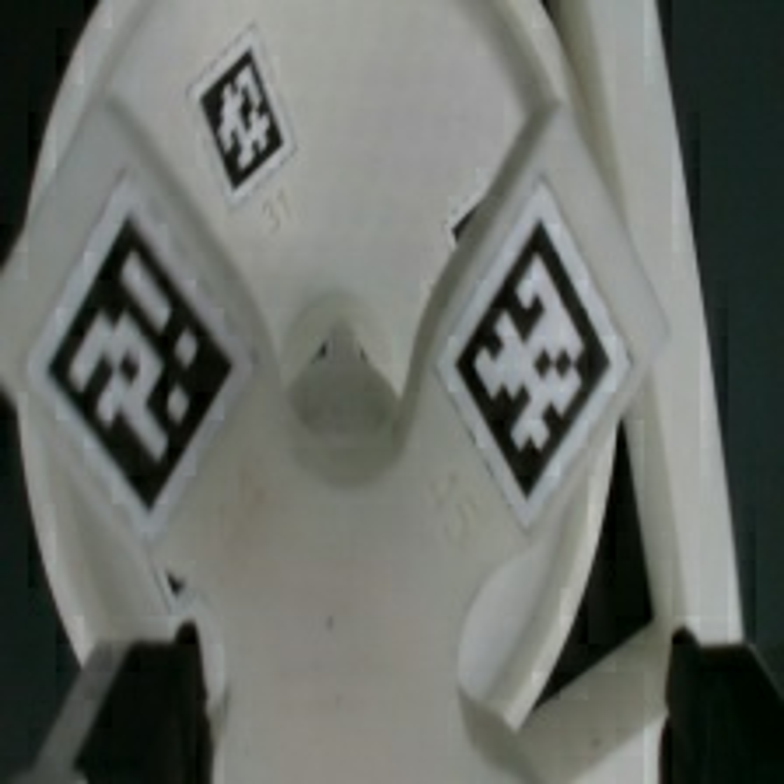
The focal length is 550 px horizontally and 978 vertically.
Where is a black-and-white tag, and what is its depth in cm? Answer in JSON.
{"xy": [537, 355], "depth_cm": 9.5}
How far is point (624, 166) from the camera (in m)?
0.180
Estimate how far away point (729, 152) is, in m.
0.212
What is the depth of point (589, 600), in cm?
22.8
